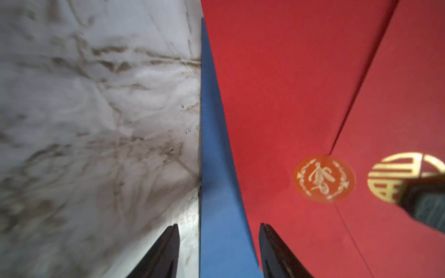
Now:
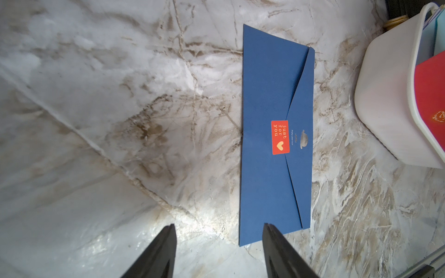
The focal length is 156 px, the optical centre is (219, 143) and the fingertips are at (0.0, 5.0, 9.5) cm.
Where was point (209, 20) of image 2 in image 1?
[140, 7]
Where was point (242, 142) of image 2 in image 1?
[202, 193]
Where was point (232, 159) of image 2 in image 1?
[186, 220]
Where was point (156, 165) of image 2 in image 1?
[47, 267]
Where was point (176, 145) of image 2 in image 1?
[87, 224]
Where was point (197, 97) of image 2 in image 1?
[123, 140]
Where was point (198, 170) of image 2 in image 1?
[132, 250]
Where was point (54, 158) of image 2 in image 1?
out of view
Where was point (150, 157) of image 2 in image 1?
[30, 258]
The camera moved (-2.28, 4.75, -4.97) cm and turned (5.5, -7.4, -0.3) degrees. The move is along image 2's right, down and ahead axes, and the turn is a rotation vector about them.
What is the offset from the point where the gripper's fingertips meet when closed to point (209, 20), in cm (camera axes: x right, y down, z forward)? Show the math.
Same point in image 1: (140, 7)
Lens distortion: small
Corrected for the turn = (140, 7) rotated by (-5.5, 7.4, 0.3) degrees = (169, 37)
Disparity in x = 169 - 209 = -40 px
Pixels from centre = 169 - 219 = -50 px
Depth = (focal length × move right - pixels from centre × move ahead) / disparity = (156 × (-2.28) - (-50) × (-4.97)) / (-40) = (-355.68 - 248.5) / (-40) = -604.18 / (-40) = 15.1 cm
Right of the camera ≈ -1.0 cm
Down from the camera ≈ -11.2 cm
From the fingertips = (right, down, depth) - fingertips = (-1.0, -11.2, 15.1) - (0.0, 5.0, 9.5) = (-1.0, -16.2, 5.6) cm
Is that point where the fingertips would close? no
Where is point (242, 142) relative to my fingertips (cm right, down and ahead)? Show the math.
Same point in image 1: (202, 193)
Lens distortion: small
Corrected for the turn = (202, 193) rotated by (-5.5, 7.4, 0.3) degrees = (222, 210)
Disparity in y = 210 - 142 = 68 px
Pixels from centre = 210 - 143 = 67 px
Depth = (focal length × move down - pixels from centre × move ahead) / disparity = (156 × 4.75 - 67 × (-4.97)) / 68 = (741 - (-332.99)) / 68 = 1073.99 / 68 = 15.8 cm
Right of the camera = (x - centre x) × depth / focal length = (242 - 219) × 15.8 / 156 = 2.3 cm
Down from the camera = (y - centre y) × depth / focal length = (142 - 143) × 15.8 / 156 = -0.1 cm
From the fingertips = (right, down, depth) - fingertips = (2.3, -0.1, 15.8) - (0.0, 5.0, 9.5) = (2.3, -5.1, 6.3) cm
Is that point where the fingertips would close? no
